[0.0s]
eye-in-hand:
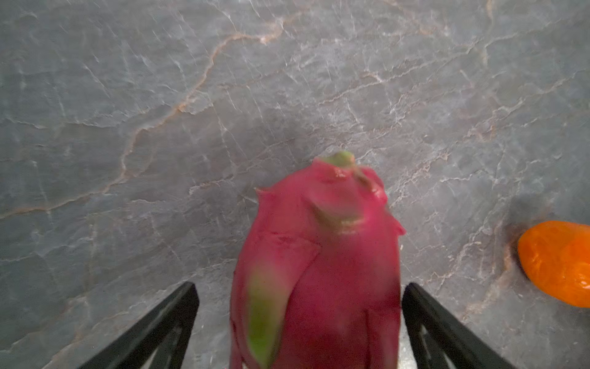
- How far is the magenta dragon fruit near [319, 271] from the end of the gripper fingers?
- 25 mm.
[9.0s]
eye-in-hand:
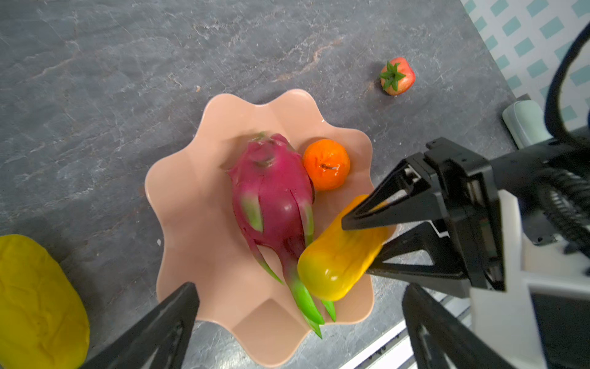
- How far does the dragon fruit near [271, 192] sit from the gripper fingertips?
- 100 mm.
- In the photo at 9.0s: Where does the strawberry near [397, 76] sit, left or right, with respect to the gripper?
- Right.
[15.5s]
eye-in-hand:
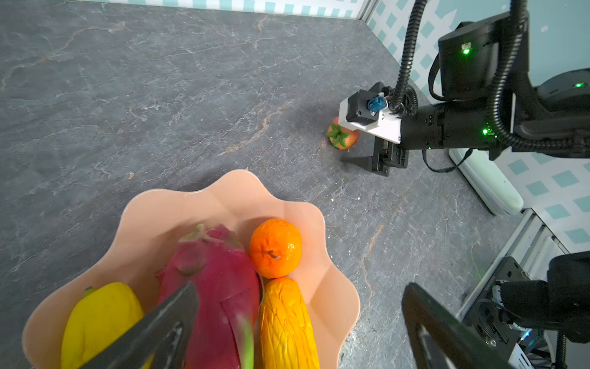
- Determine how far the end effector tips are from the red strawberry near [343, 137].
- 297 mm.
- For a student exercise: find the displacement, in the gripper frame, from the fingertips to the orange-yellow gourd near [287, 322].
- Left by 8 mm, then down by 104 mm, then forward by 50 mm.
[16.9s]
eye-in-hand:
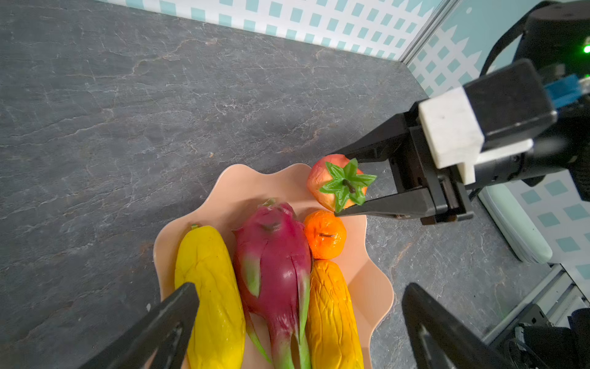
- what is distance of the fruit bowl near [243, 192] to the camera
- 258 mm.
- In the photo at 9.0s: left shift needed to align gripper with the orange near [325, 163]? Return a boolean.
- False
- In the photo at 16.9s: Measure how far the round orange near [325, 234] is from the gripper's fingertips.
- 161 mm.
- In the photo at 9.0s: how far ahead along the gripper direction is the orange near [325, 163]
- 156 mm.
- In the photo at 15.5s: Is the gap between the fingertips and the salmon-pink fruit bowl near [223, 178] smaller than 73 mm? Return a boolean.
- False
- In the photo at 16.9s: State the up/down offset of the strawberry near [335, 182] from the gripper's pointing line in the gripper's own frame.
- Up by 4 mm.
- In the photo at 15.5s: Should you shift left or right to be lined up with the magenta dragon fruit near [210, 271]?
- Left.
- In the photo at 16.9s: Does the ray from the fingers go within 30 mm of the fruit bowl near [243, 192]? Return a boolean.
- False
